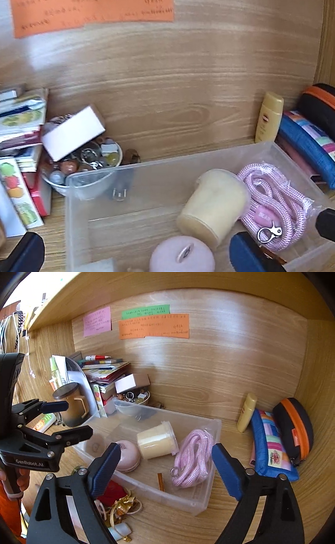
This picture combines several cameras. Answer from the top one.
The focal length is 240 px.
**Question:** Please estimate how far the spot at <232, 68> lies from the spot at <96, 99>. [centimeters]
**Answer:** 21.8

**Question:** Which is the far one, the spot at <28, 50> or the spot at <96, 99>?
**Answer:** spot at <96, 99>

**Question:** Estimate depth: the spot at <232, 68>. [centimeters]
**Answer:** 37.0

